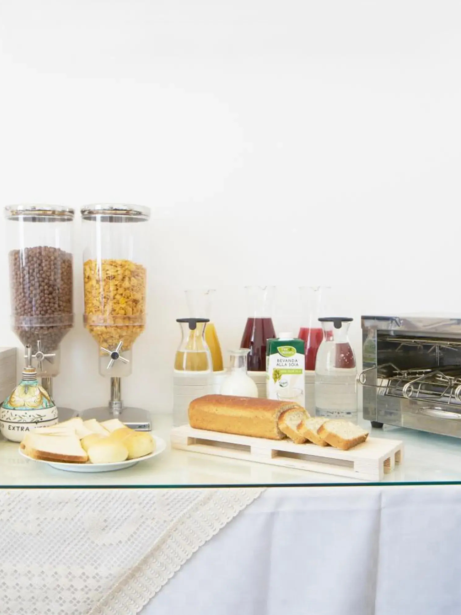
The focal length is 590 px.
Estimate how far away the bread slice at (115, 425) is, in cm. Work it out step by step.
Endpoints: (100, 423), (128, 428)
True size ≈ 5.3 cm
Size in the image = √((128 - 100)² + (428 - 423)²) = 28 px
Depth = focal length × true size / size in the image = 590 × 5.3 / 28 = 111.7 cm
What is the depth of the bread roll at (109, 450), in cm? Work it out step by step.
Endpoints: (87, 453), (127, 450)
True size ≈ 6.7 cm
Size in the image = √((127 - 87)² + (453 - 450)²) = 40 px
Depth = focal length × true size / size in the image = 590 × 6.7 / 40 = 98.8 cm
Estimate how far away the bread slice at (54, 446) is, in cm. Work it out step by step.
Endpoints: (21, 446), (85, 451)
True size ≈ 10.9 cm
Size in the image = √((85 - 21)² + (451 - 446)²) = 64 px
Depth = focal length × true size / size in the image = 590 × 10.9 / 64 = 100.5 cm
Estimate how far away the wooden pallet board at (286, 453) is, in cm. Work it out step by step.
Endpoints: (170, 445), (402, 460)
True size ≈ 39.8 cm
Size in the image = √((402 - 170)² + (460 - 445)²) = 232 px
Depth = focal length × true size / size in the image = 590 × 39.8 / 232 = 101.2 cm
